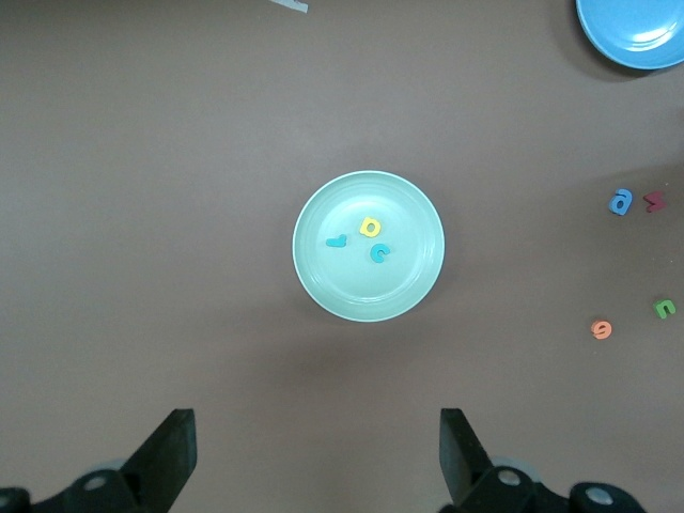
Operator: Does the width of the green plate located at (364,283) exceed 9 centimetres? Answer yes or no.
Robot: yes
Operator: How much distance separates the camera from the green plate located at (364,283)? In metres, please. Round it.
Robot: 0.56
